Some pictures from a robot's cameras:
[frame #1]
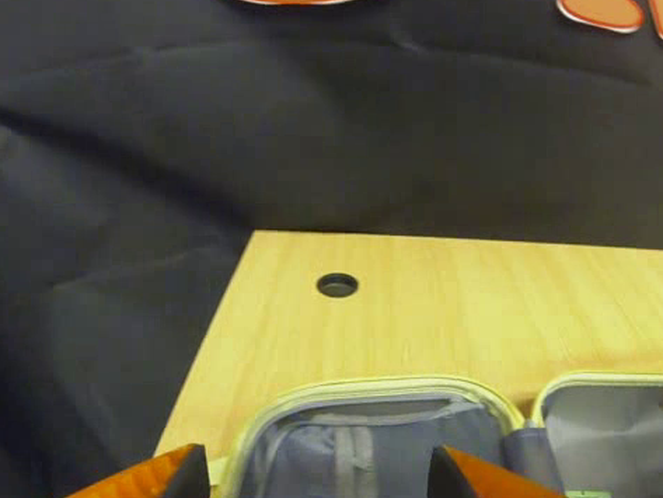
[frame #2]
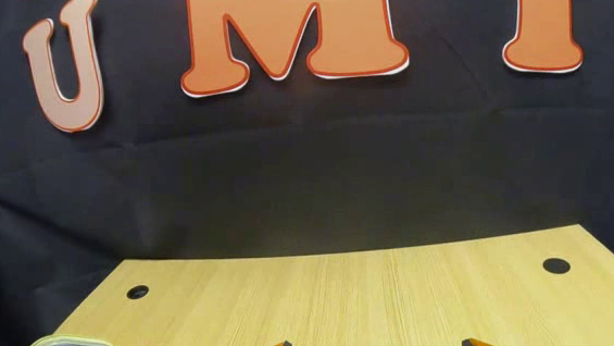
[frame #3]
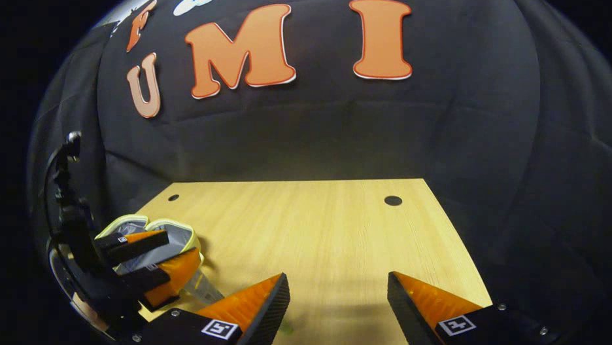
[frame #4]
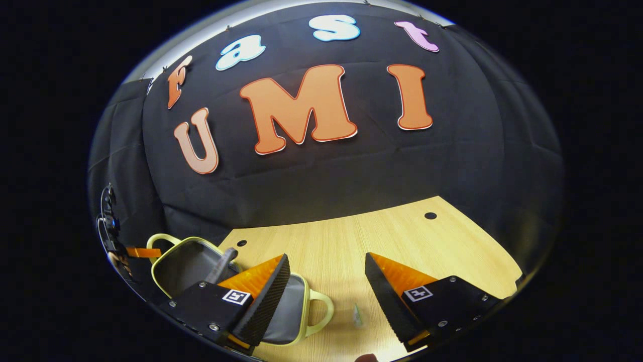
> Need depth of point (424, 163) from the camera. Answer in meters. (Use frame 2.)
0.578 m.
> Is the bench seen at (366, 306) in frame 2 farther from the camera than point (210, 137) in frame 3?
No.
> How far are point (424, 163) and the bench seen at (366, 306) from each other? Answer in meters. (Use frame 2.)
0.289 m.
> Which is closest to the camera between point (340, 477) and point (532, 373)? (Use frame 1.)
Point (340, 477).
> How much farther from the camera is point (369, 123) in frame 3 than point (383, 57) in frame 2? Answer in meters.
0.092 m.
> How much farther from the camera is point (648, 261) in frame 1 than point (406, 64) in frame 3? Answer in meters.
0.160 m.
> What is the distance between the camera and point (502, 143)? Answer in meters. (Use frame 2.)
0.539 m.
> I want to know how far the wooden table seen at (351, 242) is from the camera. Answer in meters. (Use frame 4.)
0.535 m.
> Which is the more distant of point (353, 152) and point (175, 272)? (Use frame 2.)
Point (175, 272).
